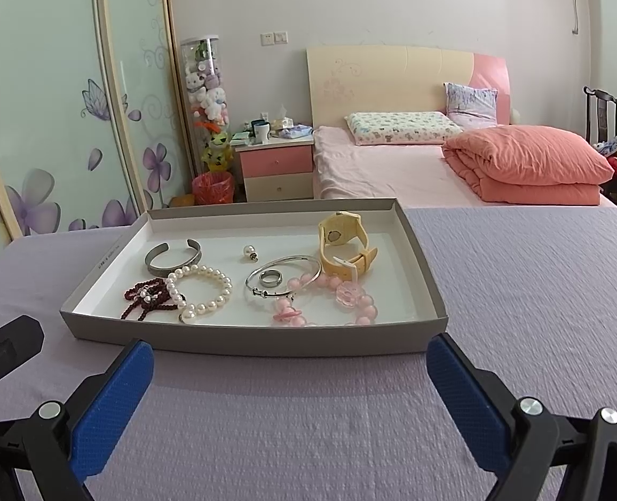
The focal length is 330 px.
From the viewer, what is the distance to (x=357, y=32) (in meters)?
1.81

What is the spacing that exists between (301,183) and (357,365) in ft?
6.03

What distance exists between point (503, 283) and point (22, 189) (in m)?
1.17

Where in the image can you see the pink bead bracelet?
[348,301]

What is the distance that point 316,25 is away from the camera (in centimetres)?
178.5

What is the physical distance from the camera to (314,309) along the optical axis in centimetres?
27.8

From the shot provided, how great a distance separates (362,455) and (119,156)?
1.57 m

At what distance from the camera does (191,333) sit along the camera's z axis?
225 mm

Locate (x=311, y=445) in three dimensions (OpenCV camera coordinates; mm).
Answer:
(4, 119, 176)

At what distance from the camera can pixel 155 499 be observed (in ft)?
0.45

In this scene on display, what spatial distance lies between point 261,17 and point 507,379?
227.2 centimetres

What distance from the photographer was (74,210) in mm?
1000

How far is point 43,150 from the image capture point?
80.3 cm

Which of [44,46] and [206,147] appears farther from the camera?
[206,147]

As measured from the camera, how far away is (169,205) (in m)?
1.80

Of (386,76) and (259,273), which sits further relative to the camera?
(386,76)

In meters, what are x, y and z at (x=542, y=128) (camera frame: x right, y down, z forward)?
(1.052, -0.530, 1.120)
